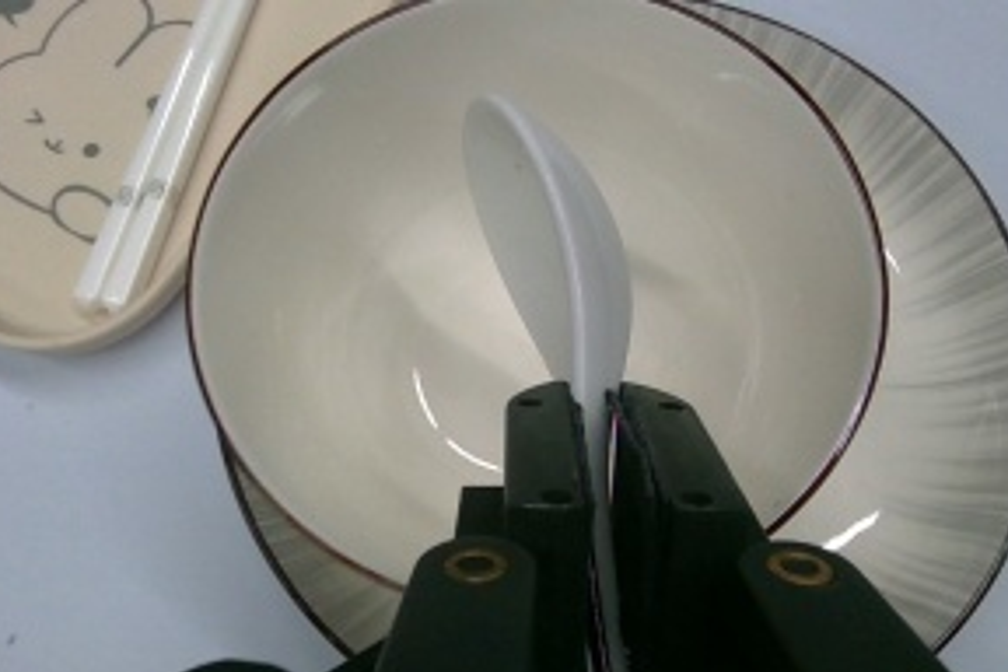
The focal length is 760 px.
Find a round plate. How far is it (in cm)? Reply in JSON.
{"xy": [918, 505], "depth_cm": 17.3}
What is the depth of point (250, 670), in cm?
6.3
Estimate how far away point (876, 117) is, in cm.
18.6
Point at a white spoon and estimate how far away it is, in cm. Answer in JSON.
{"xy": [551, 232], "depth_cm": 13.3}
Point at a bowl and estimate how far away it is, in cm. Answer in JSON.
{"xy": [365, 358], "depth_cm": 17.6}
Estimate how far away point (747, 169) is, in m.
0.148
